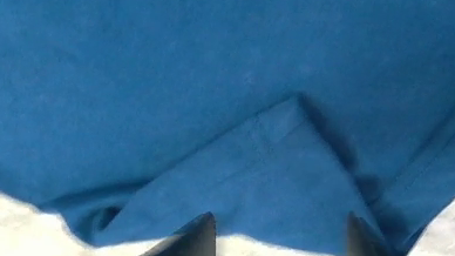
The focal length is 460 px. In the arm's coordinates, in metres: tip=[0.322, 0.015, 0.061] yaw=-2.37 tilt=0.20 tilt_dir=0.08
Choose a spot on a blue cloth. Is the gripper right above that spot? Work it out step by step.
Blue cloth: at (279, 61)
Spot straight below the gripper: (302, 131)
Gap right in the picture ≈ -0.009 m
Gap up in the picture ≈ 0.030 m
Picture right, in the arm's axes = (cos(yaw), sin(yaw)) = (cos(-2.37), sin(-2.37)) = (-0.717, -0.697)
Picture up, in the arm's axes = (-sin(yaw), cos(yaw)) = (0.697, -0.717)
Move = gap right · picture right + gap up · picture up = -0.009 · (-0.717, -0.697) + 0.030 · (0.697, -0.717) = (0.027, -0.015) m
Target = tip + move = (0.322, 0.015) + (0.027, -0.015) = (0.349, 0.000) m
Distance to move = √(0.027² + (-0.015)²) = 0.031 m
Lined up (within 0.02 m)? 0.031 ≥ 0.02, so no
